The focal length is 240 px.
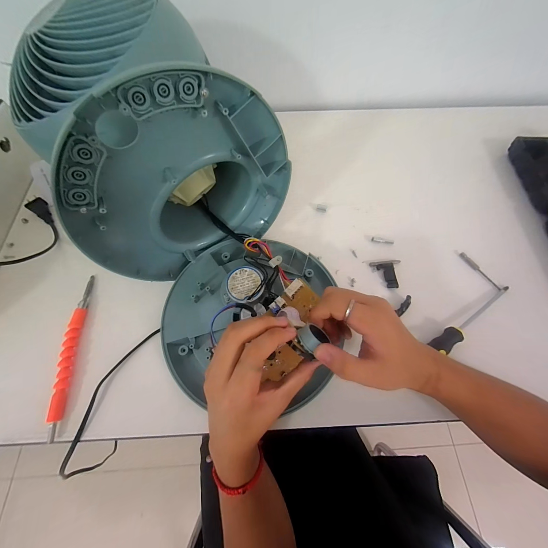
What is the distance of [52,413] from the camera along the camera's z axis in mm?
292

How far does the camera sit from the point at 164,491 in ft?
2.602

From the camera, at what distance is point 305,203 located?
0.436 metres

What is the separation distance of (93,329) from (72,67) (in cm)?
30.5

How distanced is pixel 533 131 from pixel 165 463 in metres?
1.323

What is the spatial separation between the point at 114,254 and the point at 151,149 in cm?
12.3

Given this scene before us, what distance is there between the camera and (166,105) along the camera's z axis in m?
0.202

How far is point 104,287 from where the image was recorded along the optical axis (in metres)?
0.369

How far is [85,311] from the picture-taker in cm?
35.2

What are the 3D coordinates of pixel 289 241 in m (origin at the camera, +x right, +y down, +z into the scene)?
(0.026, -0.054, 0.407)

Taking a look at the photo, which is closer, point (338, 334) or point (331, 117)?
point (338, 334)

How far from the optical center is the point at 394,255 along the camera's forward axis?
15.36 inches

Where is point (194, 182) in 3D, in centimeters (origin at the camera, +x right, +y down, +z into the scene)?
(-10.8, -12.5, 33.4)

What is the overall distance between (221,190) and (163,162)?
0.132 meters

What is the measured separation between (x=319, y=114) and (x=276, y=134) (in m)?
0.307

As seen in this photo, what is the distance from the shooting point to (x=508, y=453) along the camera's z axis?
0.262 meters

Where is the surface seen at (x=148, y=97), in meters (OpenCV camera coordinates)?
(-0.099, -0.139, 0.192)

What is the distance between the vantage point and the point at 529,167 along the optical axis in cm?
42.8

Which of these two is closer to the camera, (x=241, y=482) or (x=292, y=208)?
(x=241, y=482)

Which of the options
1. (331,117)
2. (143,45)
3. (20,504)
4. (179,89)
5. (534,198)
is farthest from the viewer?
(20,504)

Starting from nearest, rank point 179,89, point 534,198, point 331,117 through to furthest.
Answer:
point 179,89 < point 534,198 < point 331,117

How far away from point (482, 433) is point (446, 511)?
37.1 cm

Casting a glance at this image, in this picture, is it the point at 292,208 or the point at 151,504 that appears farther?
the point at 151,504
